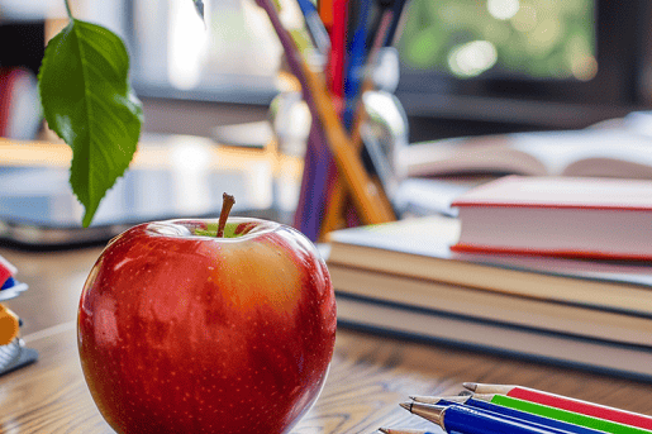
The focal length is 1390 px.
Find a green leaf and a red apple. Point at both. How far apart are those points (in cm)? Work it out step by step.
Green leaf: pixel (90, 108), depth ≈ 44.9 cm
Red apple: pixel (206, 334), depth ≈ 41.8 cm
Difference in the image plane ≈ 8.3 cm
Depth difference = 44.9 - 41.8 = 3.1 cm
Straight-line distance = sqrt(difference in the image plane^2 + depth difference^2) = sqrt(8.3^2 + 3.1^2) = 8.9 cm
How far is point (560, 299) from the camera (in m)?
0.541
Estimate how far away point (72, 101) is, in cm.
44.7
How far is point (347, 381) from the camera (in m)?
0.533
